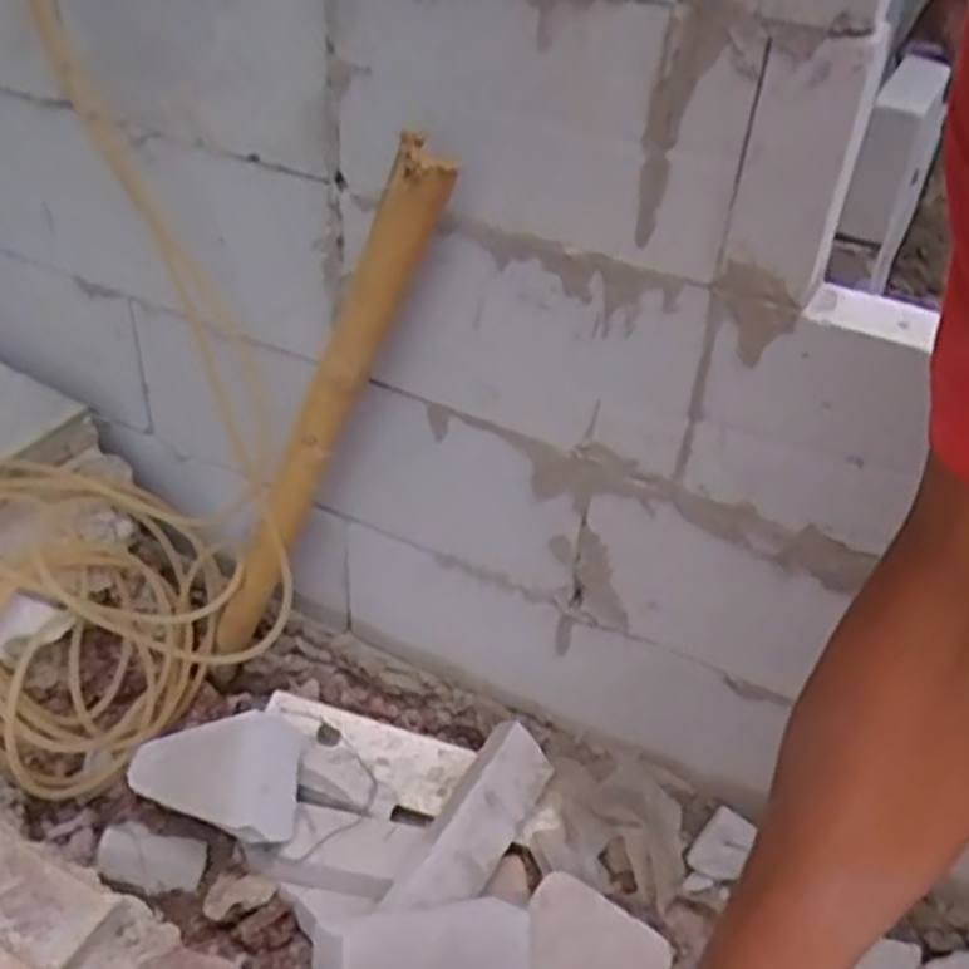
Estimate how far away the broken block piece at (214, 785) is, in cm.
102.6
